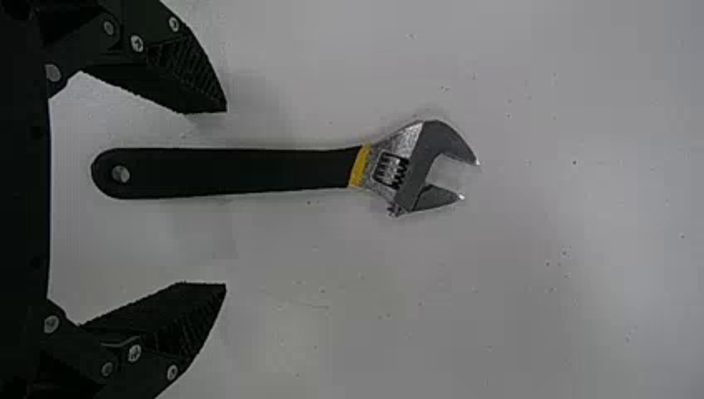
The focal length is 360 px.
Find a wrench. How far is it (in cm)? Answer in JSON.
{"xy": [384, 168], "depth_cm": 18.5}
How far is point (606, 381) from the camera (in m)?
0.23
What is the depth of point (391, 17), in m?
0.19
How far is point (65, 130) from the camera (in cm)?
17.6
